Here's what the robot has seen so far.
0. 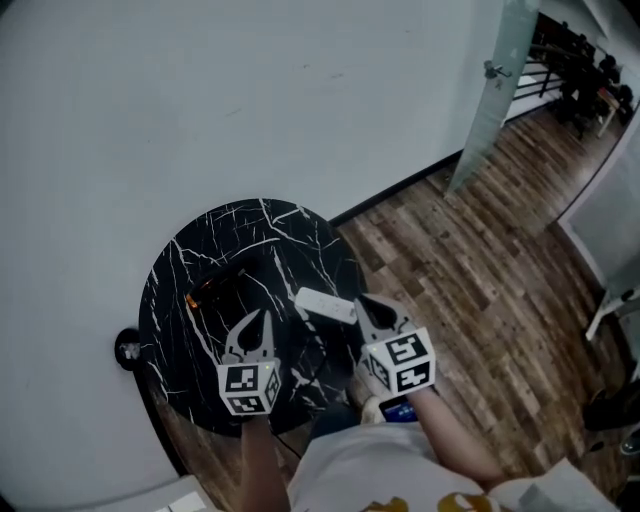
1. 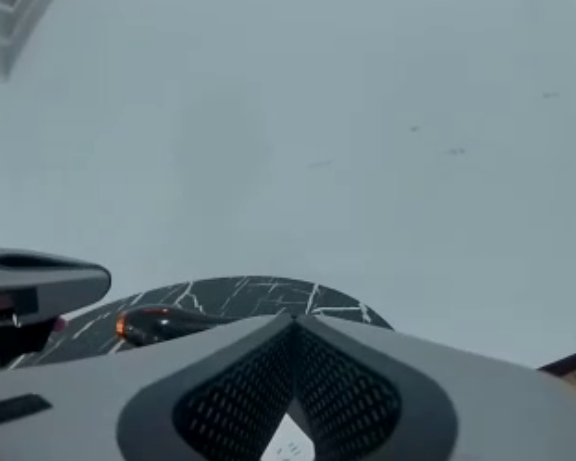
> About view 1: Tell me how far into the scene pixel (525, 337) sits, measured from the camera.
Roughly 0.798 meters from the viewpoint.
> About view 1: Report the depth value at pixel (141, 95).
0.711 meters.
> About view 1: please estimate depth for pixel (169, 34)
That's 0.652 meters.
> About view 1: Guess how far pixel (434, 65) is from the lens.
Depth: 0.603 meters.
